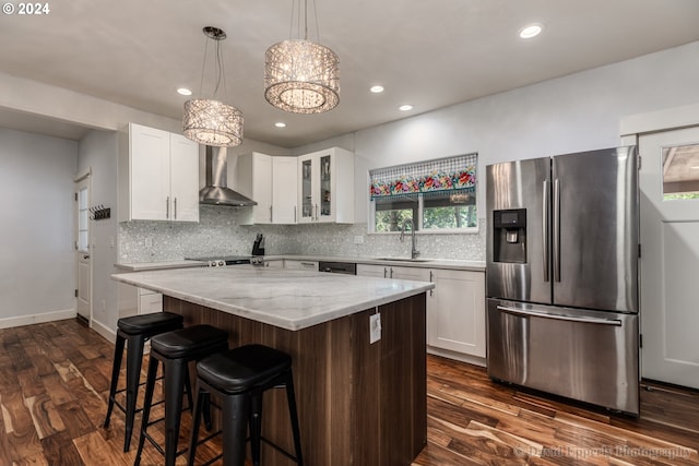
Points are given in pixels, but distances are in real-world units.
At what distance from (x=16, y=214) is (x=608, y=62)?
7.00m

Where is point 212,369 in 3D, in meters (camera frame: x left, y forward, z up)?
(0.54, 1.30, -0.54)

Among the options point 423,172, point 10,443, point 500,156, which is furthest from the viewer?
point 423,172

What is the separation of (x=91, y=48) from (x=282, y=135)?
253cm

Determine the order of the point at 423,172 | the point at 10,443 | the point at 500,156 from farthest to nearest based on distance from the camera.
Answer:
the point at 423,172 → the point at 500,156 → the point at 10,443

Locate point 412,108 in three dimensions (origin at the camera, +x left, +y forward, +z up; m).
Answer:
(-0.72, 3.76, 1.42)

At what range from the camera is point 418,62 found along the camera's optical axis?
9.10ft

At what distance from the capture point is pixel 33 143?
4586 mm

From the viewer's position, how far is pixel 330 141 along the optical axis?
4.95 metres

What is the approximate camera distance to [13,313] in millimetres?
4406

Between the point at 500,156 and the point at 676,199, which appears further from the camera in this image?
the point at 500,156

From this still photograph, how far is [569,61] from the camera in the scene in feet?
9.00

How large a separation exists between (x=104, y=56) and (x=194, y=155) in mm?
1388

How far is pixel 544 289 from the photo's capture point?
245 centimetres

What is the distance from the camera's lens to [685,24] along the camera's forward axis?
89.7 inches

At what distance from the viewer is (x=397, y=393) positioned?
65.2 inches

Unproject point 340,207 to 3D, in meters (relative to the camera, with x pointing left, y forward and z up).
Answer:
(0.12, 4.40, 0.34)

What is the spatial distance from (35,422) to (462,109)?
4426mm

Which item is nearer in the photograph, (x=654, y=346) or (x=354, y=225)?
(x=654, y=346)

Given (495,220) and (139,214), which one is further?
(139,214)

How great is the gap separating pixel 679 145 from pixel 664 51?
0.75 metres

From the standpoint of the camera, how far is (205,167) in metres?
4.32

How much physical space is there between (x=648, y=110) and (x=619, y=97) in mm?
234
